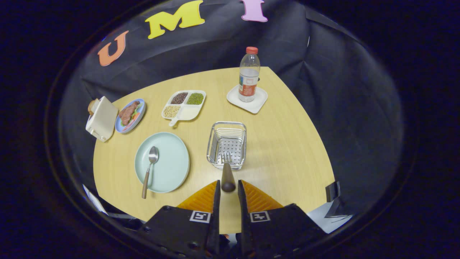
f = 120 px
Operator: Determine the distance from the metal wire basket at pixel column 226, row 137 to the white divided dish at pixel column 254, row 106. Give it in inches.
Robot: 6.7
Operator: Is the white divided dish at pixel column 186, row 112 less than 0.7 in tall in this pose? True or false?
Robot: false
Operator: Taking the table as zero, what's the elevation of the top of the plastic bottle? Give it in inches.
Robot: 9.1
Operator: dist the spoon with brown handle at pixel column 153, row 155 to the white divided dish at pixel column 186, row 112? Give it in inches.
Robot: 8.2
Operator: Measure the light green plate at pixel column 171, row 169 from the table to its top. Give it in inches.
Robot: 1.1
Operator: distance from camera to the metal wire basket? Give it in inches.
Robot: 12.8
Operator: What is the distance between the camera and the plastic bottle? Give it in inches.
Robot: 10.6
